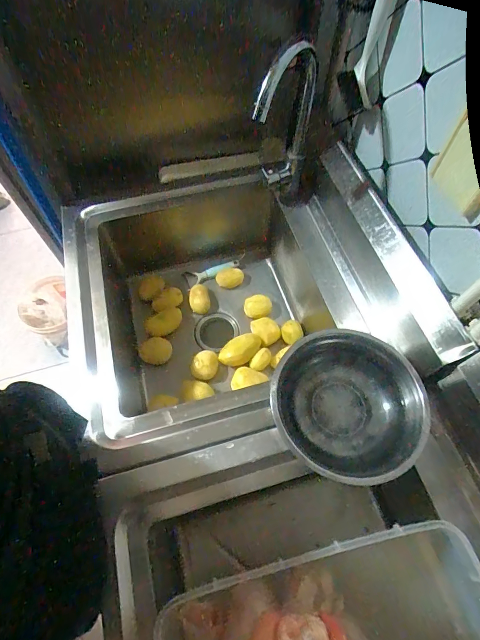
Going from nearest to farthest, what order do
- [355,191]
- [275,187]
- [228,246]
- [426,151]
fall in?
[426,151]
[355,191]
[275,187]
[228,246]

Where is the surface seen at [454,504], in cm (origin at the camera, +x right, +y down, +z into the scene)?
(31.4, 27.1, 51.3)

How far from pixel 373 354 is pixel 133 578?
1.555 ft

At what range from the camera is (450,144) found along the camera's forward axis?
48.1cm

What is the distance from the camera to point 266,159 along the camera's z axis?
2.901 feet

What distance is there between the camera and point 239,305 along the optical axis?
36.69 inches

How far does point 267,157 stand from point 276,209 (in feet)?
0.438

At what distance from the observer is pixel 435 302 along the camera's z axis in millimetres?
588

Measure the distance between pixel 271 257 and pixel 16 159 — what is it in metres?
0.625

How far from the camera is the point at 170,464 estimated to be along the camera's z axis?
0.531 m

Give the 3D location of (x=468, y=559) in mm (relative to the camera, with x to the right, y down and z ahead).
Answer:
(302, 316, 462)

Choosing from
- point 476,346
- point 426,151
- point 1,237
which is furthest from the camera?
point 1,237

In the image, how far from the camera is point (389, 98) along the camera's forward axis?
0.584 meters

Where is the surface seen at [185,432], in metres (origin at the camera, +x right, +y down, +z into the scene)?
(-0.087, 0.178, 0.555)

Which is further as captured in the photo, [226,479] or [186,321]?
[186,321]

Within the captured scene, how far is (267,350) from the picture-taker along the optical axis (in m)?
0.813

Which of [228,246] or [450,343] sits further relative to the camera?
[228,246]

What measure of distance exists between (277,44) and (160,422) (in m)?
0.566

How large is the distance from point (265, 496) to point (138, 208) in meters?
0.692

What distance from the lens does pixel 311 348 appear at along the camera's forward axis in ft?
1.898

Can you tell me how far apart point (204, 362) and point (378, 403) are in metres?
0.395

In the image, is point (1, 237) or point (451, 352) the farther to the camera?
point (1, 237)

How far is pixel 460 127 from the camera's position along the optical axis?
0.459 metres
